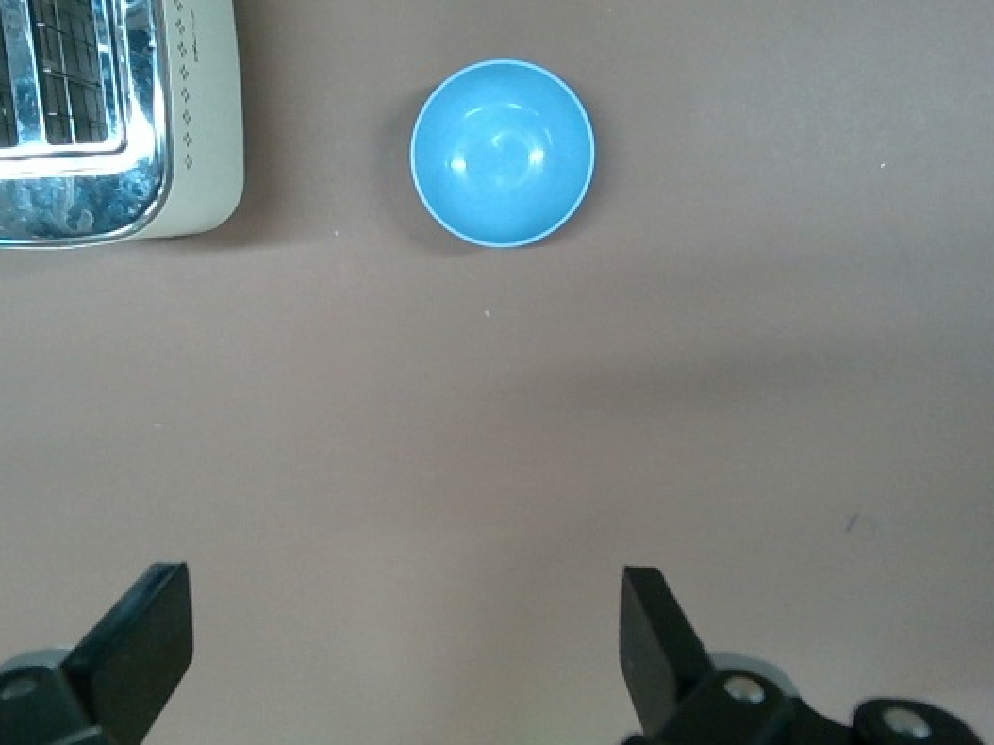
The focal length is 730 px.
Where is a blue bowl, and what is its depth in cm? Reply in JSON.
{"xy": [502, 136], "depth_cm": 56.6}
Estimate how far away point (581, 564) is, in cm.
64.4
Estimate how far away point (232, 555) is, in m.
0.644
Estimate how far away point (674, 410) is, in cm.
62.0
